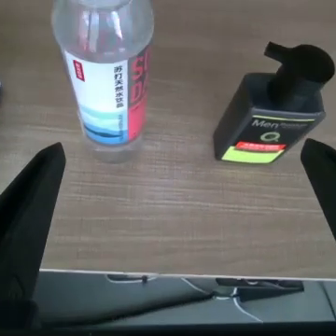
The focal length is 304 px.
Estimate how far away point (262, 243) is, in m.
0.310
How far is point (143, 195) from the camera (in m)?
0.312
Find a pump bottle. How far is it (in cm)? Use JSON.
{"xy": [271, 107], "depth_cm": 22.7}
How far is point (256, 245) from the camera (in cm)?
30.8
